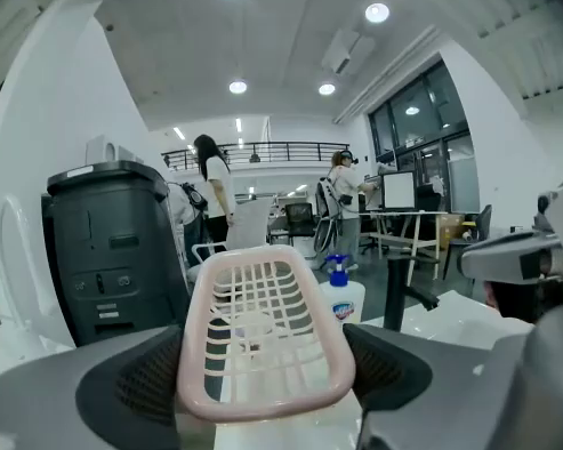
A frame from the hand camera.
In this image, the depth of the spot at (246, 170) is roughly 563 cm.
The distance from the camera to the spot at (370, 258) is 275 cm.
A straight line from the spot at (194, 115) to the spot at (246, 170) would be 262 cm long.
The distance from the camera to the spot at (134, 274) is 53 cm.
Comparing how far the spot at (248, 152) and the spot at (374, 254) are from the camera, the farther is the spot at (248, 152).
From the viewpoint of this photo, the spot at (217, 224) is 145 cm away.
